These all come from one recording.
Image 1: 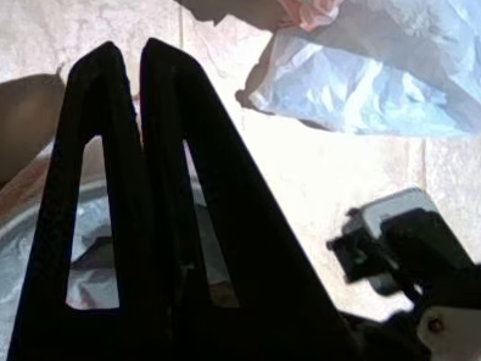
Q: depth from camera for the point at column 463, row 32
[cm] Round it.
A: 65 centimetres
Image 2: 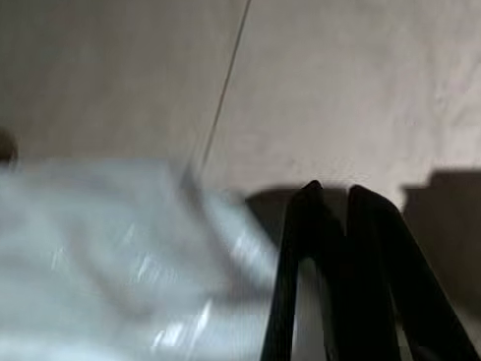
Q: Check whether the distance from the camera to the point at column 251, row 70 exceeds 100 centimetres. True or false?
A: False
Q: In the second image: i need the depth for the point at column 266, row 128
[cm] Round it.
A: 54 centimetres
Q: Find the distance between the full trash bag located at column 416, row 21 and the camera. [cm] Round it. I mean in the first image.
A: 62 centimetres
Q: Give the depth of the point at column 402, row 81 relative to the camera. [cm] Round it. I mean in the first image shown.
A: 82 centimetres
